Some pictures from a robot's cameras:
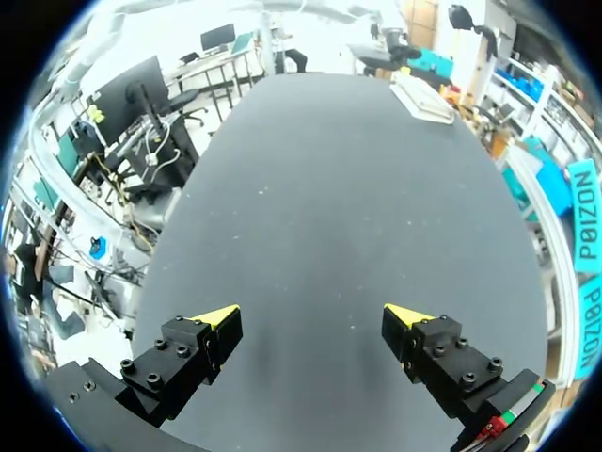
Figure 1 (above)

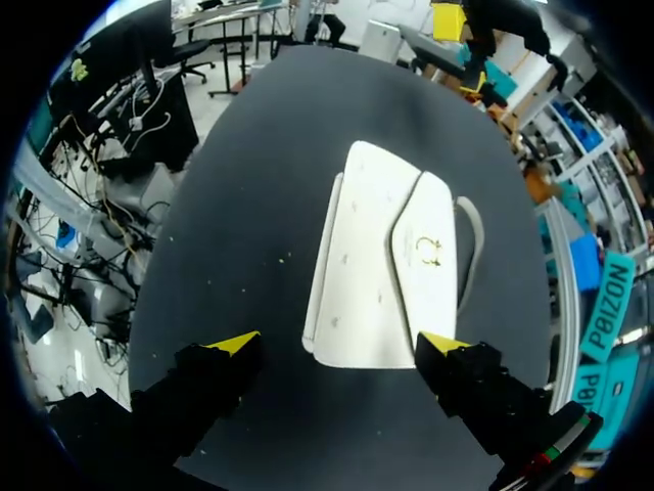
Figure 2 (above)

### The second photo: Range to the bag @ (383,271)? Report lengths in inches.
~6.3in

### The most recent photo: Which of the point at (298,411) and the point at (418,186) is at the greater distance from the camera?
the point at (418,186)

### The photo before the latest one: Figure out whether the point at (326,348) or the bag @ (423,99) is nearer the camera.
the point at (326,348)

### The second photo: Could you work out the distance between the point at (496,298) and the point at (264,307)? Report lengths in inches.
~12.0in

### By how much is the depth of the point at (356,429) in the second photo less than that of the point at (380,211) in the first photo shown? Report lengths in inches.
3.4in

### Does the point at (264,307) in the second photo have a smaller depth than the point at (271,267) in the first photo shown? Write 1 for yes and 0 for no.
1

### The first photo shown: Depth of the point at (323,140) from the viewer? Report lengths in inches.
~12.8in

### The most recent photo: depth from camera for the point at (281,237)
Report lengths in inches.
~8.2in

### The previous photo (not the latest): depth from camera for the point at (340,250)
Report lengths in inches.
~8.8in

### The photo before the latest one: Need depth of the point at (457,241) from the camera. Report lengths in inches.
~8.9in

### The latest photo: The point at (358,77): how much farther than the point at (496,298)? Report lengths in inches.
~4.0in

